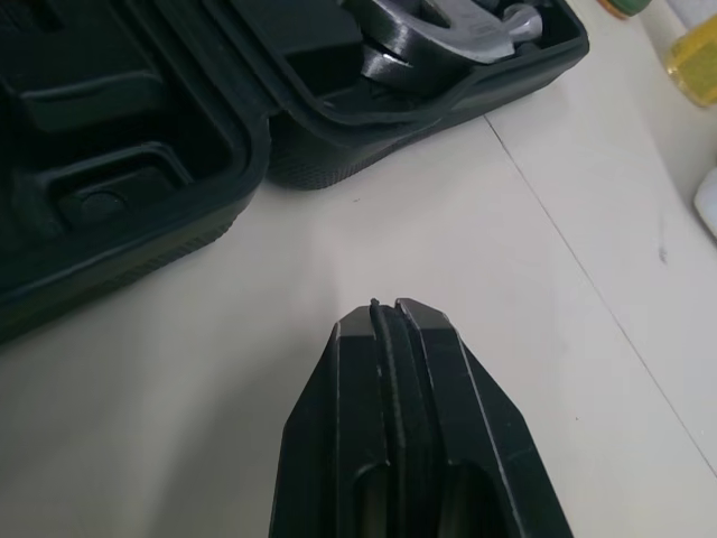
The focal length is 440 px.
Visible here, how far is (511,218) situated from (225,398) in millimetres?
136

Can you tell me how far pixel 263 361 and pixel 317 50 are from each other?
90 mm

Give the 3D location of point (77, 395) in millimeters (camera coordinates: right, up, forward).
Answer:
(-57, -25, 89)

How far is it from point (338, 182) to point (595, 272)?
5.08 inches

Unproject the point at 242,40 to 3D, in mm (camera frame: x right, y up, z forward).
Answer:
(-31, 60, 115)

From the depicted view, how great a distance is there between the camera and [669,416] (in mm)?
181

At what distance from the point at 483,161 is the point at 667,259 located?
12.8cm

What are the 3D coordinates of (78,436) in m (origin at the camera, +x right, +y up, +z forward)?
(-0.056, -0.033, 0.086)

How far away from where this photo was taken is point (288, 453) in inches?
2.38

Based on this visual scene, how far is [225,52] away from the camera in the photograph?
111mm

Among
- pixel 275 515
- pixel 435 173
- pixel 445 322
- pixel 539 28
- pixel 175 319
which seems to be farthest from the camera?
pixel 539 28

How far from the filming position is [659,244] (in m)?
0.239

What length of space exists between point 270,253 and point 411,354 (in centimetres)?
6.5

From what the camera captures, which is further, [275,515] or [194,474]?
[194,474]

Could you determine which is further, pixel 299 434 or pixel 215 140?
pixel 215 140

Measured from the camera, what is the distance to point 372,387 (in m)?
0.064

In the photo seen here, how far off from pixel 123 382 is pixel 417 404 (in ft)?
0.218

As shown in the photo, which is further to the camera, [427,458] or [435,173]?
[435,173]

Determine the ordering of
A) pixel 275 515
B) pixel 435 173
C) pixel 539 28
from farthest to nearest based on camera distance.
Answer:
pixel 539 28 > pixel 435 173 > pixel 275 515

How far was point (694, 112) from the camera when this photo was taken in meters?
0.361

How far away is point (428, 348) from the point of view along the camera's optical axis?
71 millimetres

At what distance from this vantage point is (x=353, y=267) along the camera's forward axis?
0.442ft

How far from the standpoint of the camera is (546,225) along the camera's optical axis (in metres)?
0.195
